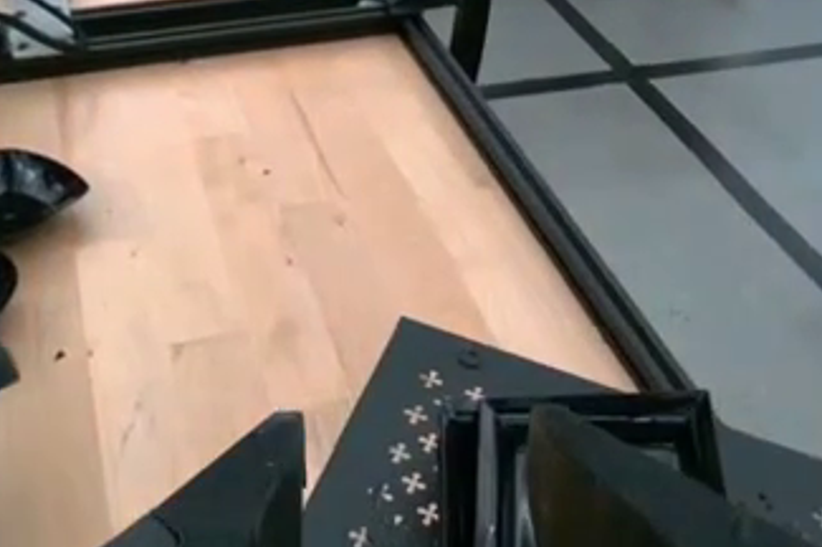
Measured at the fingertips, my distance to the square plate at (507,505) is 123 mm.
